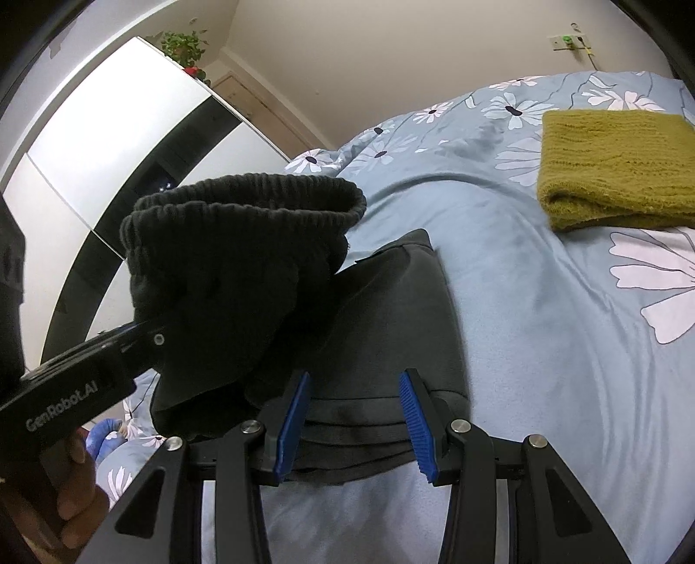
What's the length of the vector from the waistband at (243, 226) to the spot at (243, 125)? about 153.8 centimeters
Tell me how far it is between the spot at (422, 366) and the spot at (502, 346). about 5.2 centimeters
quick q: the waistband at (243, 226) under 9 centimeters from the cam? no
what depth is the spot at (243, 125) at about 117.1 centimeters
